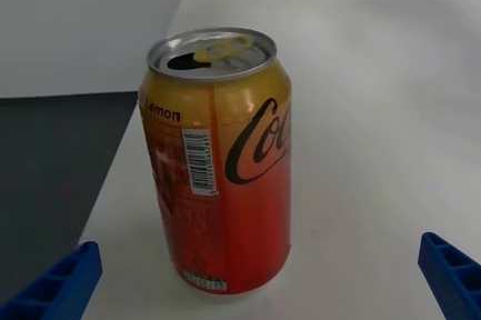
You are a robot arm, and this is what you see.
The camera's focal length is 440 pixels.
> What's your best estimate of how long the can is? Use a full sentence.
A ruler laid along the can would read about 12.8 cm.
> how wide would u say the can is
Use a full sentence.
Edge to edge, the can spans 6.1 cm.
